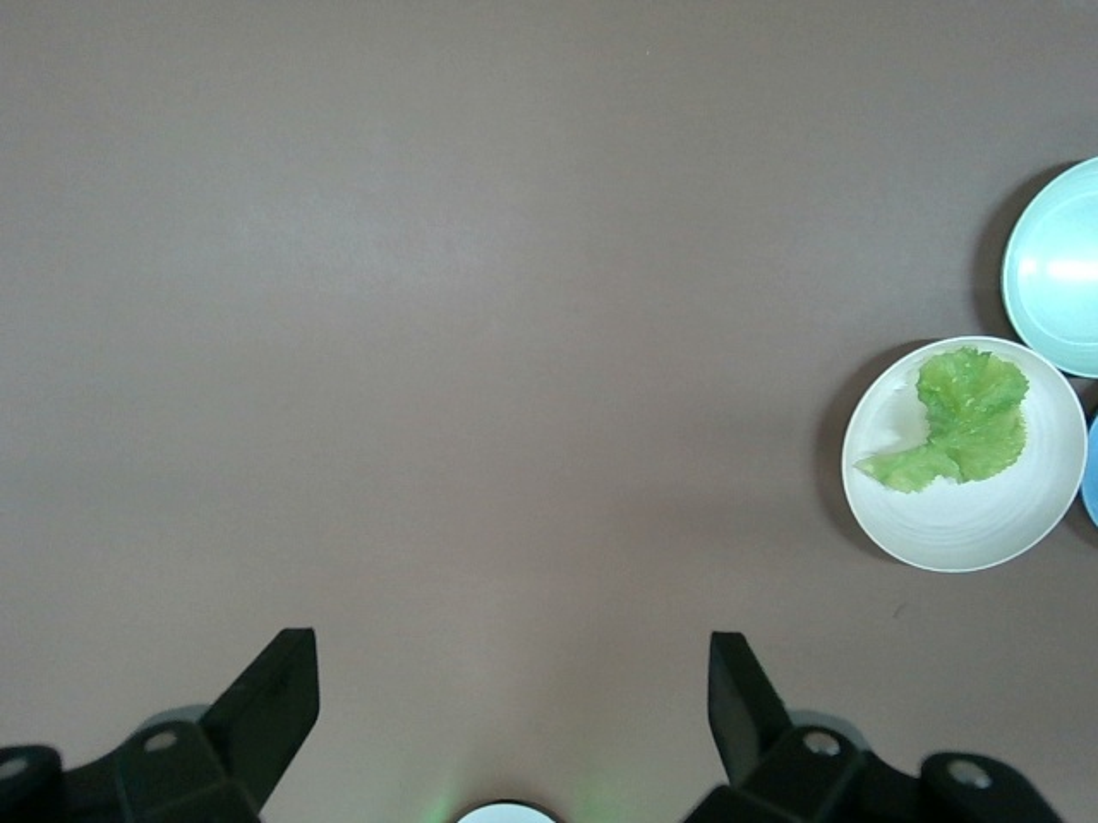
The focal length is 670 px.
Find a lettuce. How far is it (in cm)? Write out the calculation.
Pixel: (970, 390)
Opposite edges: (917, 491), (1005, 360)
Size in pixels = √((1005 - 917)² + (491 - 360)²) = 158 px
Physical size ≈ 14.3 cm
Depth = focal length · physical size / size in pixels = 670 · 14.3 / 158 = 60.6 cm
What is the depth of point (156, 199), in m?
0.630
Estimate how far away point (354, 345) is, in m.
0.647
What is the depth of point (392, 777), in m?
0.720
